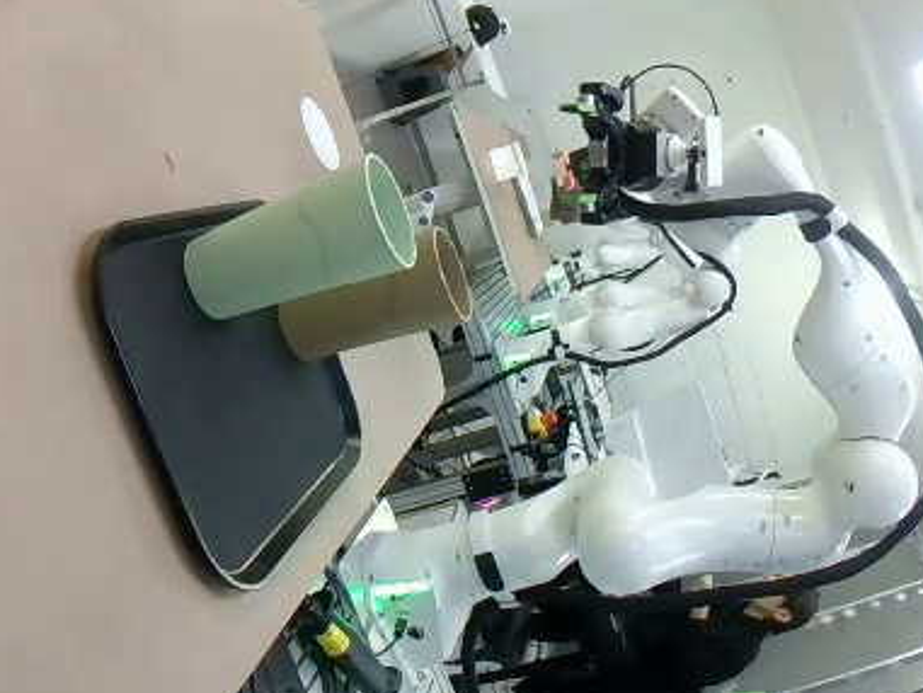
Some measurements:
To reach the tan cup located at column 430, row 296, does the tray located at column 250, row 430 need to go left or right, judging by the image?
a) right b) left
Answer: a
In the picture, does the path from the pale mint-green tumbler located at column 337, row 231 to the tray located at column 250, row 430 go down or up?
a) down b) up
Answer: a
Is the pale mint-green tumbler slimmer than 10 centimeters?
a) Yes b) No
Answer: a
